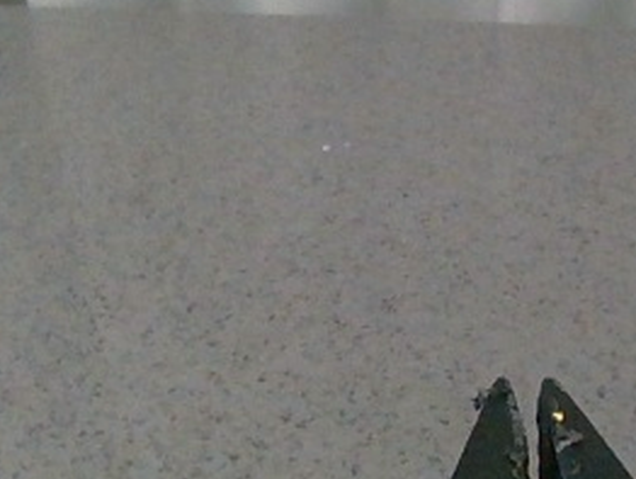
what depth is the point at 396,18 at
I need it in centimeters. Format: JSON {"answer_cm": 65.5}
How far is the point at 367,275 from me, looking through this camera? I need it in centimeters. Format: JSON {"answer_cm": 39.2}
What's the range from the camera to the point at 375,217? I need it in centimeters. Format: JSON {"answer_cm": 42.8}
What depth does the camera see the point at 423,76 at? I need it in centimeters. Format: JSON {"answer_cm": 56.2}
